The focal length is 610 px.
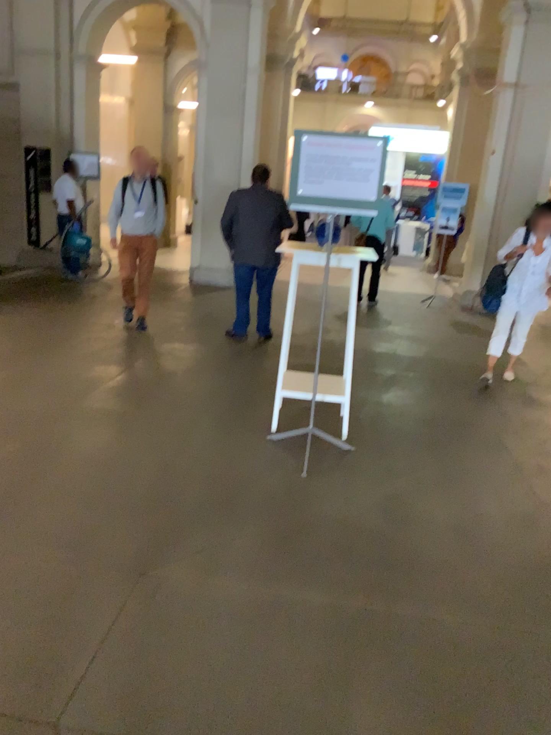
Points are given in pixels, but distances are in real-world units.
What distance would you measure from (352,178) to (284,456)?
1.61m

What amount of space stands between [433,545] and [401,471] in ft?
2.56

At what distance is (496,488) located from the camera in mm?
3412

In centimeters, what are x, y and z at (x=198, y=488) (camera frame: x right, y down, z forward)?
(-40, 63, 311)

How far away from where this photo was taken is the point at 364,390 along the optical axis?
4898 millimetres

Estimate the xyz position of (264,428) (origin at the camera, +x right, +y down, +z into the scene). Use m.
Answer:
(-0.08, 0.41, 3.98)

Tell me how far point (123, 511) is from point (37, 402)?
5.07 feet

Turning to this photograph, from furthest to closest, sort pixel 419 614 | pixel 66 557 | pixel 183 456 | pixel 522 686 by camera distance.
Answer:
1. pixel 183 456
2. pixel 66 557
3. pixel 419 614
4. pixel 522 686

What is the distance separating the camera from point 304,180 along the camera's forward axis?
3.24 m

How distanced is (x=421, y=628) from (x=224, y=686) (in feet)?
2.53

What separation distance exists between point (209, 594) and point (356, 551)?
2.31ft

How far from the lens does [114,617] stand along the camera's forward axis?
2.15m

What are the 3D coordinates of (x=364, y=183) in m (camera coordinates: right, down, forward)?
(0.46, -0.96, 3.20)

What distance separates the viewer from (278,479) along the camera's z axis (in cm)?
328

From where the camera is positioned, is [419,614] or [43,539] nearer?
[419,614]

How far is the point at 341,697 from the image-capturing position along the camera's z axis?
6.19ft

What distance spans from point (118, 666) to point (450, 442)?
2675 millimetres

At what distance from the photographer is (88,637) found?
6.72 feet

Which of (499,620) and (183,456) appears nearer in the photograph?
(499,620)

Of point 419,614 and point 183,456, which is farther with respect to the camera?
point 183,456

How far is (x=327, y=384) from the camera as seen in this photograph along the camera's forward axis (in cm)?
413

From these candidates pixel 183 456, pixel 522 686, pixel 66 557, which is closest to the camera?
pixel 522 686

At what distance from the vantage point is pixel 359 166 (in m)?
3.19
